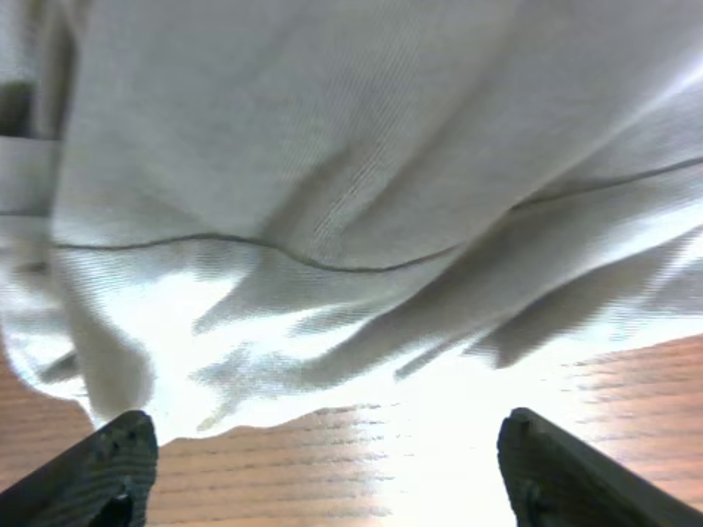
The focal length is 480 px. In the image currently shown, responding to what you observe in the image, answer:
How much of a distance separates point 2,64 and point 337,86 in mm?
60

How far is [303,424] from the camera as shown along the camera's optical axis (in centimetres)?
12.4

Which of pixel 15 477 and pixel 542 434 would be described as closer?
pixel 542 434

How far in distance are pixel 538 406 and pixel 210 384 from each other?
3.15 inches

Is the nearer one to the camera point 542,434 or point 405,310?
point 542,434

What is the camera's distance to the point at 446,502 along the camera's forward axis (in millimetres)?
139

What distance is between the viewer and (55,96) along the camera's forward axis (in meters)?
0.082

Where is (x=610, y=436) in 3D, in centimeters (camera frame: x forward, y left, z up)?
(12.6, -6.6, -4.4)

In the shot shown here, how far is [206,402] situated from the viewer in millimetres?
113

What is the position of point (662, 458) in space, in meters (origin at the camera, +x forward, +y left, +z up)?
(0.129, -0.082, -0.051)

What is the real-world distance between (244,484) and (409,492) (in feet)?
0.155

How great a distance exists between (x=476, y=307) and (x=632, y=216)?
33mm

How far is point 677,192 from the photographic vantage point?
0.090m

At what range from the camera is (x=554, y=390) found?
11.8 centimetres

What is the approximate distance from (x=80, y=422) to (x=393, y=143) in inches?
4.31

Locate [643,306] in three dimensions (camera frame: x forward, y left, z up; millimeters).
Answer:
(100, -59, -9)

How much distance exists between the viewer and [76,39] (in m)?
0.077

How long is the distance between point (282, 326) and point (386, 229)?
0.031 metres

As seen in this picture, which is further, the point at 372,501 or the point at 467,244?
the point at 372,501

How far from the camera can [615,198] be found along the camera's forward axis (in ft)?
0.299

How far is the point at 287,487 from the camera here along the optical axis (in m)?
0.136

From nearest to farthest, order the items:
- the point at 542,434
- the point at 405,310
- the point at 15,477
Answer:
the point at 542,434 → the point at 405,310 → the point at 15,477

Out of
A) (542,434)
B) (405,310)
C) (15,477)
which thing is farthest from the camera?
(15,477)
